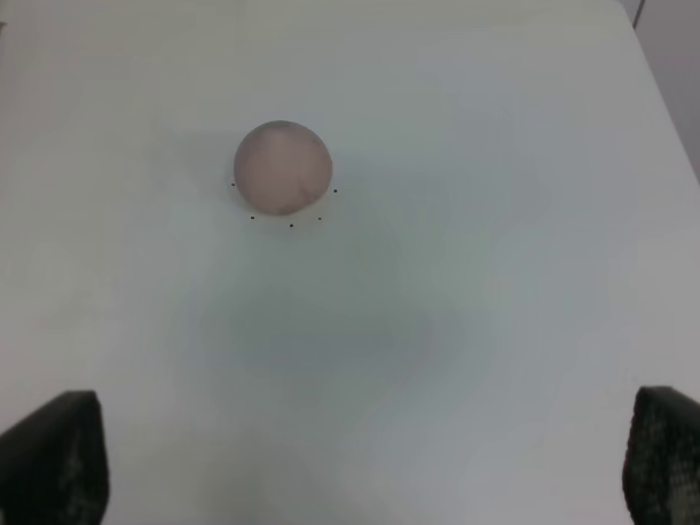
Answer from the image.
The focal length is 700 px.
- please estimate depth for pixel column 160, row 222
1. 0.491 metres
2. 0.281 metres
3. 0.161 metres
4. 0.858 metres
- 1
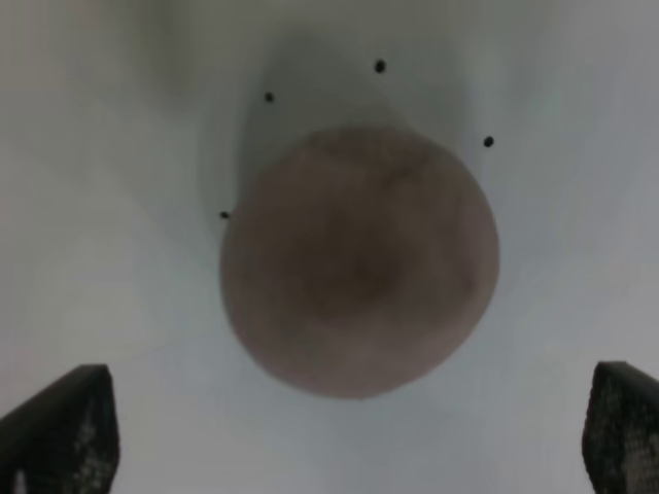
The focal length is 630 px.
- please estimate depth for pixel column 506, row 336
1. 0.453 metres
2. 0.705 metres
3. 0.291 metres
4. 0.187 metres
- 4
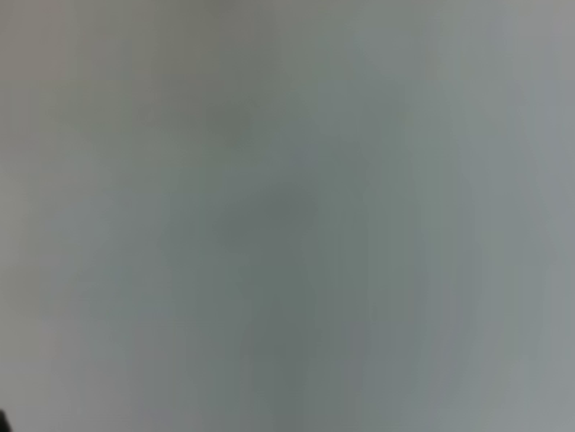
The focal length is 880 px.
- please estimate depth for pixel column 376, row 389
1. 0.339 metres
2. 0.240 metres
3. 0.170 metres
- 1
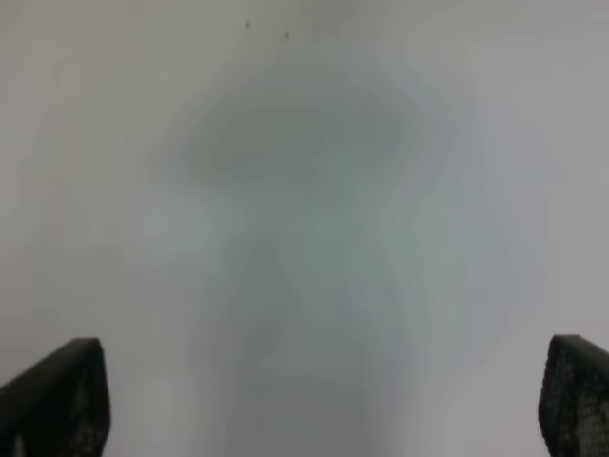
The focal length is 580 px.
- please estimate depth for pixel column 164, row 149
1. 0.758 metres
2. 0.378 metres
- 2
